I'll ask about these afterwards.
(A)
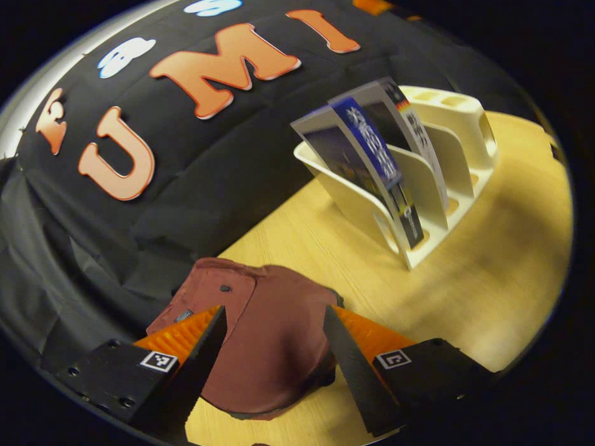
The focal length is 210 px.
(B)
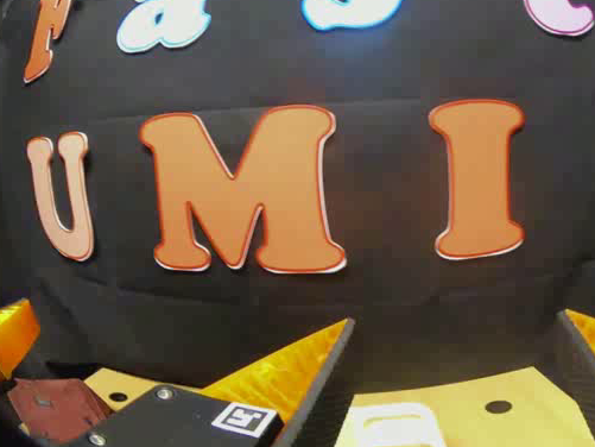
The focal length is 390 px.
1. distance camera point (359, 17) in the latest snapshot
575 mm
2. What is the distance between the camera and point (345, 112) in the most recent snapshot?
600 mm
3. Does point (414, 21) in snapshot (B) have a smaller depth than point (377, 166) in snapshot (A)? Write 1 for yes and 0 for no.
0
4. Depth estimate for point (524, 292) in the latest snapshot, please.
638 mm
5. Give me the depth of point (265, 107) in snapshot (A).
507 mm
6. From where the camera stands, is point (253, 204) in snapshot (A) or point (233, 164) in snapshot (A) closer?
Point (233, 164) in snapshot (A)
